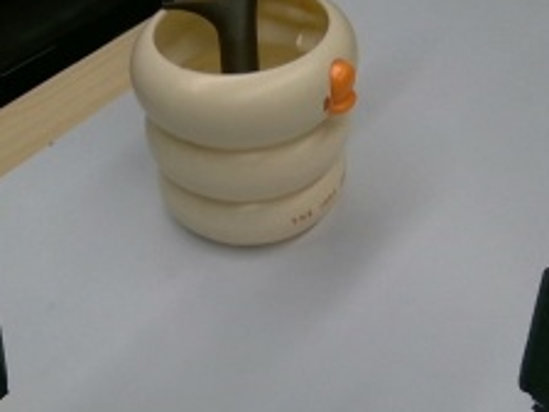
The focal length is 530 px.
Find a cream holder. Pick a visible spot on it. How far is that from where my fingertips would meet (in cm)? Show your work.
Where the fingertips would meet: at (271, 320), depth ~ 11.4 cm
Cream holder: at (246, 131), depth ~ 21.8 cm
Ahead = object depth - fingertip depth = 21.8 - 11.4 = 10.4 cm
Right of the fingertips ~ -0.1 cm
Down from the fingertips ~ -7.0 cm
Total distance = sqrt(ahead**2 + right**2 + down**2) = sqrt(10.4**2 + (-0.1)**2 + (-7.0)**2) = 12.5 cm
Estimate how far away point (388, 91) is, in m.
0.355
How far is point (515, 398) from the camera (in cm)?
22.4
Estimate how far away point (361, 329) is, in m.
0.250
